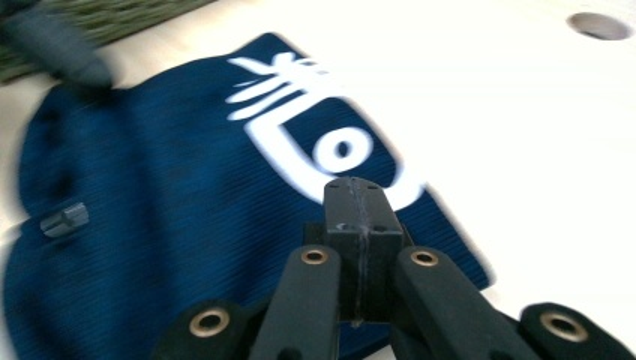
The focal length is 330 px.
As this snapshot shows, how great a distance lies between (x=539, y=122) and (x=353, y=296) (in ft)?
0.692

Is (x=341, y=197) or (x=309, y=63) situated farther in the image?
(x=309, y=63)

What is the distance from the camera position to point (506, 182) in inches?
7.54

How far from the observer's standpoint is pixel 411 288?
6.2cm

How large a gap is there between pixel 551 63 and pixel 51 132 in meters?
0.375

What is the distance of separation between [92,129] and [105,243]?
9.5cm

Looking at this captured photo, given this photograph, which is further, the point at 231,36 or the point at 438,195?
the point at 231,36

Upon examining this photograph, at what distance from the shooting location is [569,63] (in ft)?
0.838

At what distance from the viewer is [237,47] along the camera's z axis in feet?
0.910

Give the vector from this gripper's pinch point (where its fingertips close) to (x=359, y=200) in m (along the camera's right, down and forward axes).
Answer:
(0.003, -0.001, -0.020)

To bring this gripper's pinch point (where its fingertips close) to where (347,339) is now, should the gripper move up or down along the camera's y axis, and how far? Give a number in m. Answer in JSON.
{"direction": "down", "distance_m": 0.055}

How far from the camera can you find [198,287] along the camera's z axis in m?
0.156

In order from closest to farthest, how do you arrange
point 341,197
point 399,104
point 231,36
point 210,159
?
point 341,197 < point 210,159 < point 399,104 < point 231,36

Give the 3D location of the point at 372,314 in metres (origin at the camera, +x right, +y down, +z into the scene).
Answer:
(0.013, 0.032, 0.078)

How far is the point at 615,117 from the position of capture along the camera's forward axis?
0.721 feet

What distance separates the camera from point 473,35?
28.1 cm

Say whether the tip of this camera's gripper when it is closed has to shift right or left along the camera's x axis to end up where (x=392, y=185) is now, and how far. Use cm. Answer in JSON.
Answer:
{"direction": "right", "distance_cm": 3.5}

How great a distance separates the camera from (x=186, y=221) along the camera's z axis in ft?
0.585

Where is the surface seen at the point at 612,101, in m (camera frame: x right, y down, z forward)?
(0.209, -0.056, 0.230)

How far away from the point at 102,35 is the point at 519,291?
1.219ft

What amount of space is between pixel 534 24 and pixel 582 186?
179 millimetres

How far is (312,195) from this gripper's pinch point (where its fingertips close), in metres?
0.076

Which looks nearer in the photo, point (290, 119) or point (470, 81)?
point (290, 119)

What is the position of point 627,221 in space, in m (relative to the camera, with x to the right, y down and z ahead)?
(0.168, 0.023, 0.176)

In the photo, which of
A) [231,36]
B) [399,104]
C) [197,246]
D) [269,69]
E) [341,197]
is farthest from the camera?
[231,36]

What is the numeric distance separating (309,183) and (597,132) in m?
0.193

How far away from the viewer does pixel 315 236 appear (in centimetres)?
8.8
